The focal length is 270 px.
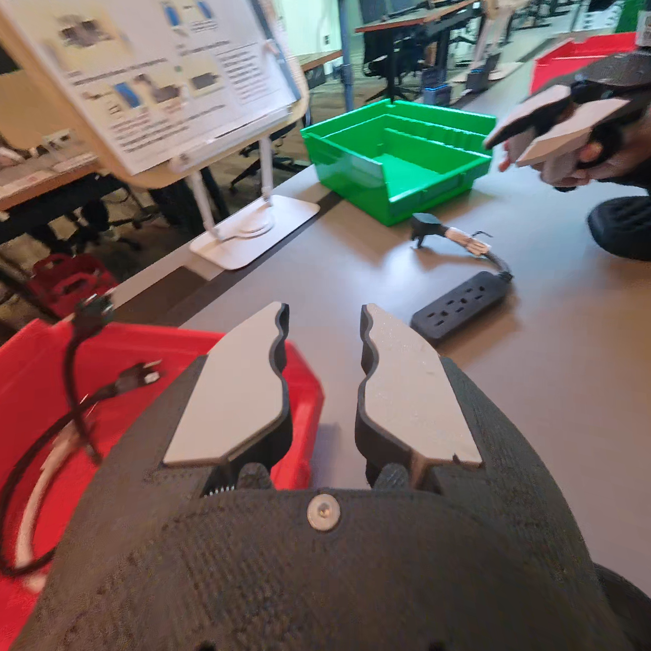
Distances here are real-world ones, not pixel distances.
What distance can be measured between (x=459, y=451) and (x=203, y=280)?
46.1cm

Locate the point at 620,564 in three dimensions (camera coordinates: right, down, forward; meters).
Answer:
(0.187, 0.152, 0.173)

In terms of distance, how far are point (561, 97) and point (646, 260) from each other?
0.212 meters

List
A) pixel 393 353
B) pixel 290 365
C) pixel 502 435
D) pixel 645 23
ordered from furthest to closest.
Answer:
1. pixel 645 23
2. pixel 290 365
3. pixel 393 353
4. pixel 502 435

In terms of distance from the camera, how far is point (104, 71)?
11.69 inches

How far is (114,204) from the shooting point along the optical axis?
2.740m

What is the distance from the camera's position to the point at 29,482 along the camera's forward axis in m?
0.266

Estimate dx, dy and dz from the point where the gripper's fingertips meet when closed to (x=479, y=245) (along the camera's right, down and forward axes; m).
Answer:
(0.205, -0.097, 0.218)

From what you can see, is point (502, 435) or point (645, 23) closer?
point (502, 435)

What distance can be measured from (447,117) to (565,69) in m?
0.328

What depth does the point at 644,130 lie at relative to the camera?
0.261 m

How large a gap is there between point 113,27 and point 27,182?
128.4 cm

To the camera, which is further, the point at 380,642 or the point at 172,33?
the point at 172,33

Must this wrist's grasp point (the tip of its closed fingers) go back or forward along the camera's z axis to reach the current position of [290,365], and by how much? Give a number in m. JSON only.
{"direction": "forward", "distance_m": 0.076}

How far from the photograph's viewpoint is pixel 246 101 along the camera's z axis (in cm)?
39.2

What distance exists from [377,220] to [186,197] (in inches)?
70.98

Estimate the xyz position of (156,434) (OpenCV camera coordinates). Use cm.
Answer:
(-4.1, 2.7, 6.7)

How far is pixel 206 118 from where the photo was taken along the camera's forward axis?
0.363 m

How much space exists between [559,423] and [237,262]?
0.455m

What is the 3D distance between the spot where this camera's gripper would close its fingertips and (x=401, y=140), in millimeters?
616

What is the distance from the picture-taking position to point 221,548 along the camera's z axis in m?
0.045

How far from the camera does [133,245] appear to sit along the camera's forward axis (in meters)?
2.027

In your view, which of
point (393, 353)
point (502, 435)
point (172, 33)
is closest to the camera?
point (502, 435)

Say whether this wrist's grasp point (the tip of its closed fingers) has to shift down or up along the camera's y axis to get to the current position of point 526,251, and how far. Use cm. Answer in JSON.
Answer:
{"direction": "up", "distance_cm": 9.0}

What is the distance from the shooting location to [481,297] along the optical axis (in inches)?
11.76

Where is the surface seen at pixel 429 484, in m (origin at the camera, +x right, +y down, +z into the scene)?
(0.024, 0.036, 0.062)

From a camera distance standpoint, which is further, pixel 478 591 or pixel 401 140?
pixel 401 140
